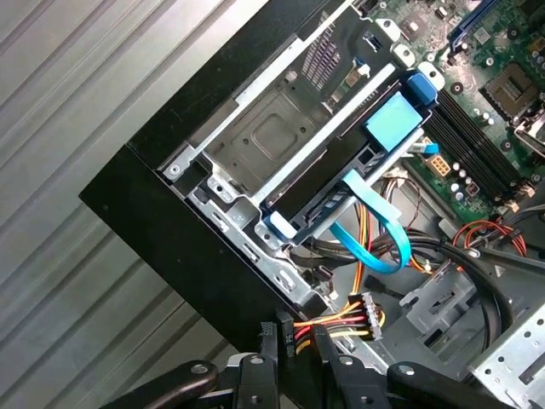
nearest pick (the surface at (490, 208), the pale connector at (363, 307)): the pale connector at (363, 307)
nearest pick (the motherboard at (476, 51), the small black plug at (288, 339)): the small black plug
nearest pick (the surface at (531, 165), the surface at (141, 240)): the surface at (141, 240)
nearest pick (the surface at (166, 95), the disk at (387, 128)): the disk at (387, 128)
